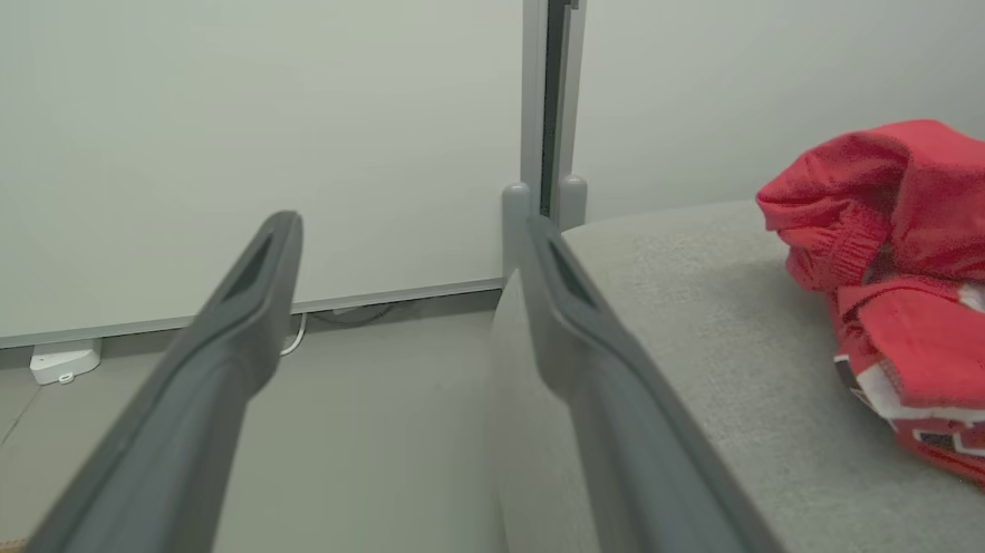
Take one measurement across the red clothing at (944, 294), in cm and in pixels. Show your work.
Real size ~ 15.4 cm
Endpoints: (944, 125), (944, 469)
Size in the image = 469 - 125 = 344 px
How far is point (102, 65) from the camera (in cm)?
62.3
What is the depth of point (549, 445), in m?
0.331
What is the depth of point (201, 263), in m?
0.767
